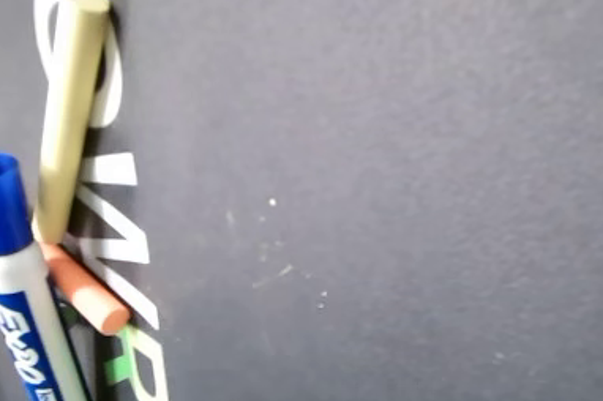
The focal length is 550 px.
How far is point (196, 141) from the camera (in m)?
0.115
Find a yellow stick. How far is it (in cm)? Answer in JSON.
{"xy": [70, 112], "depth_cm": 13.2}
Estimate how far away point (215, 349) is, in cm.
13.7
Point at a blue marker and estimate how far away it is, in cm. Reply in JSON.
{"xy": [22, 310], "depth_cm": 15.6}
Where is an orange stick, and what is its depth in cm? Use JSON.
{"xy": [89, 296], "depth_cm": 16.0}
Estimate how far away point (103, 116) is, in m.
0.135
